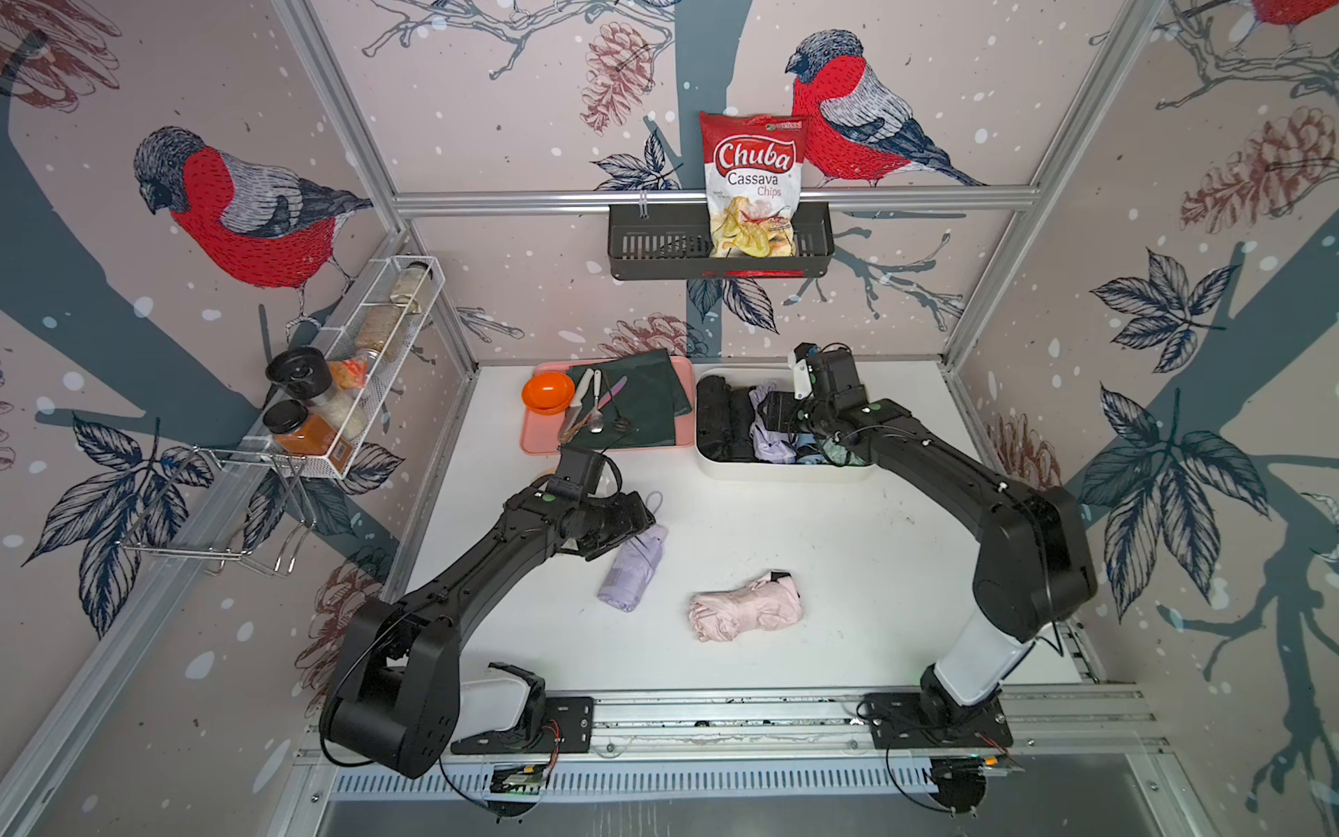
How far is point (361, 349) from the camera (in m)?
0.765
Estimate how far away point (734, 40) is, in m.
0.789
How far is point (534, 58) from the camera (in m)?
0.801
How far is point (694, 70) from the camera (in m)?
0.820
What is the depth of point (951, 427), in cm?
112.9
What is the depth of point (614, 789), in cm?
70.7
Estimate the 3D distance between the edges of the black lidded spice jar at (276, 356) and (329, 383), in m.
0.074
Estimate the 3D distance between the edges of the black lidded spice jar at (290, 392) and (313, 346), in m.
0.061
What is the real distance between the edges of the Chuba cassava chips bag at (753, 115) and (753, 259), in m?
0.232
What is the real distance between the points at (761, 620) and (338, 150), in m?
1.034
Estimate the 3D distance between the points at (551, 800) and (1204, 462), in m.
0.985
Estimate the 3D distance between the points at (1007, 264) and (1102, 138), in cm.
25.7
